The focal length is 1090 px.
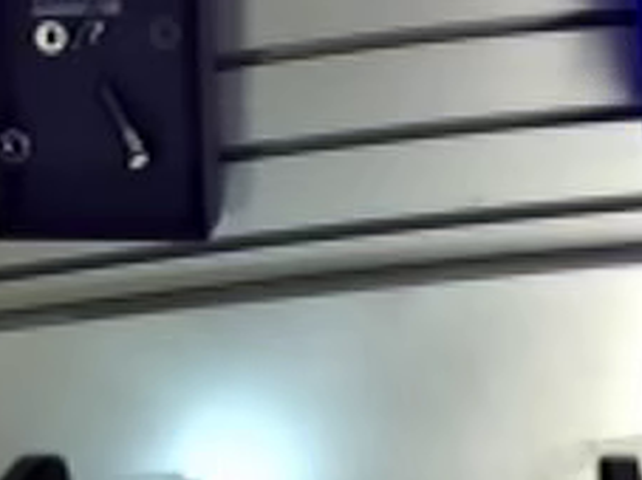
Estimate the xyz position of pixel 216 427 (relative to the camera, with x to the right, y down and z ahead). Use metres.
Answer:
(-0.062, 0.108, 0.624)

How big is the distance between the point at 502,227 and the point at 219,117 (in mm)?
161

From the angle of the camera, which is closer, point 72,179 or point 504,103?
point 504,103

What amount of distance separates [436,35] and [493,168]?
7.5 centimetres

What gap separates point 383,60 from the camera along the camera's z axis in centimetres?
54.6

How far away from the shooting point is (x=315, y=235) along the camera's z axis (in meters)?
0.589

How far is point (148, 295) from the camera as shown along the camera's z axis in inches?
24.12

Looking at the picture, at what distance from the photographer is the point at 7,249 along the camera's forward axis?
2.011 feet

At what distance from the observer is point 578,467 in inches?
23.64

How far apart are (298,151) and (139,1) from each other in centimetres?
11.6

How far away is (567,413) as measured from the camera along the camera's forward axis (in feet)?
1.932

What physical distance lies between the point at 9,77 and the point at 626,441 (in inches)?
15.73

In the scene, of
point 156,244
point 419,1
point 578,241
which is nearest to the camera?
point 419,1

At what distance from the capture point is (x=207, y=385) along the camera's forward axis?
615 mm

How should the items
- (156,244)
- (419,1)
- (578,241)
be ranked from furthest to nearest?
(156,244)
(578,241)
(419,1)

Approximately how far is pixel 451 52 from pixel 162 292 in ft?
0.687

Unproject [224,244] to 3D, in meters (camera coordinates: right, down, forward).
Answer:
(-0.053, 0.002, 0.599)

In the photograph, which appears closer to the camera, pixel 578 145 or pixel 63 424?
pixel 578 145

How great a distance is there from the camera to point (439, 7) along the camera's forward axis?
1.747 feet

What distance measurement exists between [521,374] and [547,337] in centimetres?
2.6

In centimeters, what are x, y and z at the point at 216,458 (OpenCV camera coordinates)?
(-6.3, 12.8, 63.2)

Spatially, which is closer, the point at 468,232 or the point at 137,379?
the point at 468,232

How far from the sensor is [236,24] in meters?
0.550
